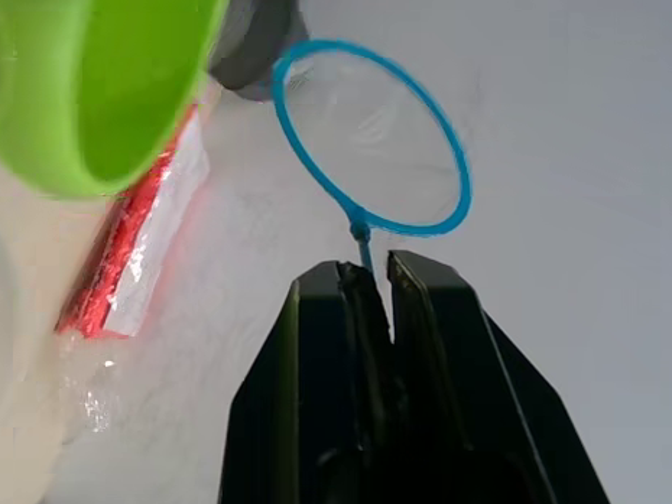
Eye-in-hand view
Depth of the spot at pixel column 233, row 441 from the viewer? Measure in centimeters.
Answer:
6.4 centimeters.
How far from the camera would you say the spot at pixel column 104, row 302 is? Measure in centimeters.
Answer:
48.7 centimeters.
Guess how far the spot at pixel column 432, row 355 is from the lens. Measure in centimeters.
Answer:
6.7 centimeters.
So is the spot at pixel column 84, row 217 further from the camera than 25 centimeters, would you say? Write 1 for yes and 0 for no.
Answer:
1
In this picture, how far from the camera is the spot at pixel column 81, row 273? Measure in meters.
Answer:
0.490 meters.
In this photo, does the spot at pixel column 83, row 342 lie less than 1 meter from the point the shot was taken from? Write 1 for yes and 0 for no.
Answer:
1
